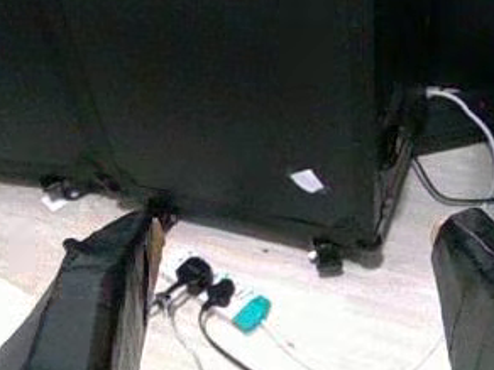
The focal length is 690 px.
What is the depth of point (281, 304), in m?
0.962
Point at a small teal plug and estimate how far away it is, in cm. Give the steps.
Location: (249, 310)
Edge pixels: (238, 329), (268, 299)
Apparent size = √((268 − 238)² + (329 − 299)²) = 42 px
Physical size ≈ 5.8 cm
Distance = focal length × physical size ÷ apparent size = 690 × 5.8 ÷ 42 = 95.3 cm
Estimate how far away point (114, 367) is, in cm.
7.4
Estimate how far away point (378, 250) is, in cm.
100.7
